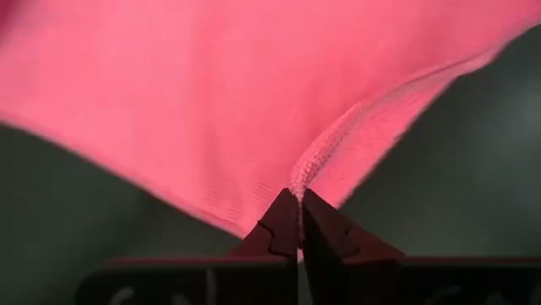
Point x=13, y=227 lies at roughly 13.1cm from the camera.
Point x=226, y=34 lies at roughly 13.7cm from the camera.
Point x=51, y=213 lies at roughly 13.4cm from the camera.
Point x=170, y=133 lies at roughly 13.8cm from the camera.
Point x=65, y=210 lies at roughly 13.4cm from the camera.
Point x=387, y=196 lies at roughly 15.4cm from the camera.
The camera is separated from point x=227, y=200 by 14.2cm.
